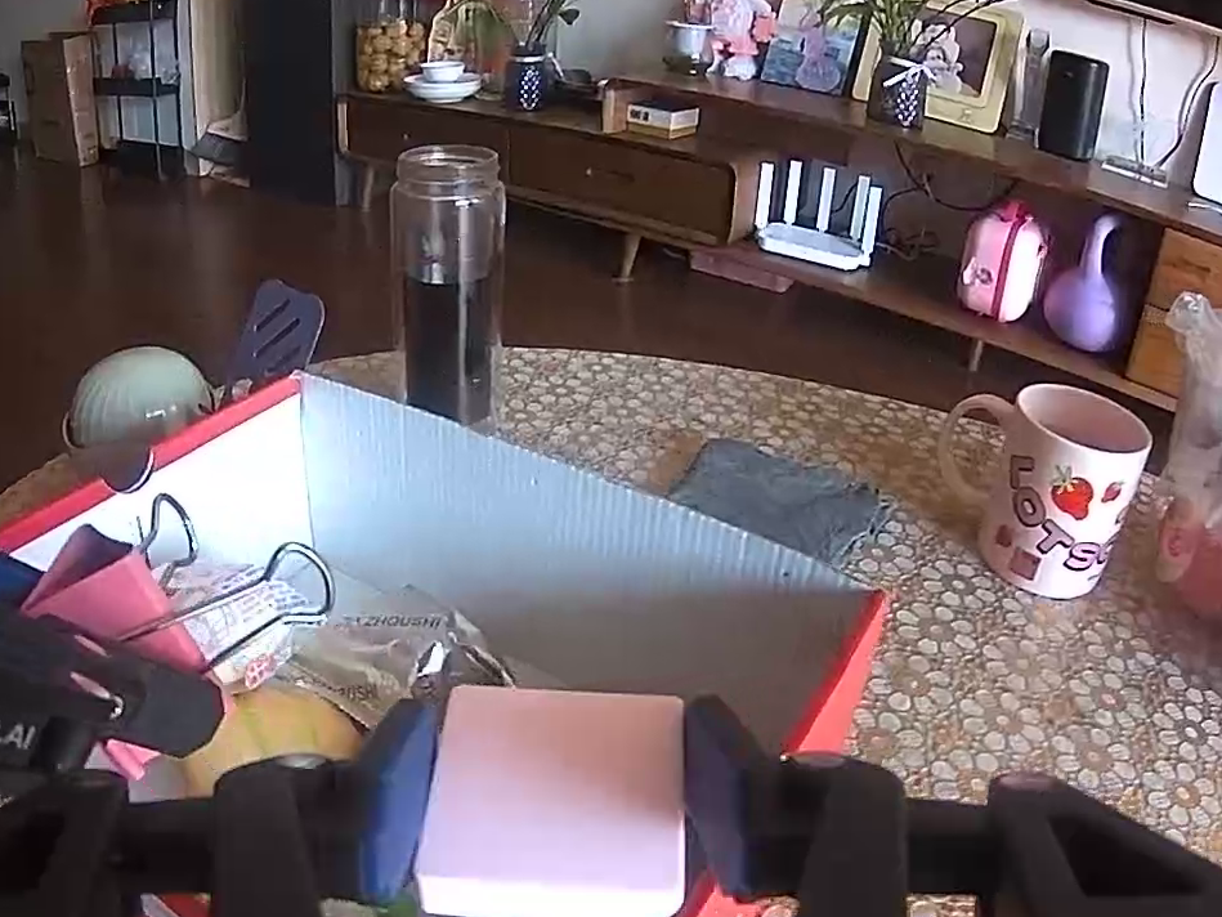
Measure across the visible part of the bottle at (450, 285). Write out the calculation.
Actual size ~ 6.1 cm
Opposite edges: (394, 285), (500, 285)
Size in the image = 500 - 394 = 106 px
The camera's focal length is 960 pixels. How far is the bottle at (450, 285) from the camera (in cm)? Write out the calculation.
Depth = focal length * actual size / size in the image = 960 * 6.1 / 106 = 55.2 cm
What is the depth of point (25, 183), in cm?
298.7
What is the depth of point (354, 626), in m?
0.375
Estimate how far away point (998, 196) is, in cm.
174.7
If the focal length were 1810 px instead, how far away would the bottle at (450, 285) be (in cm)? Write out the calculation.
Depth = focal length * actual size / size in the image = 1810 * 6.1 / 106 = 104.2 cm
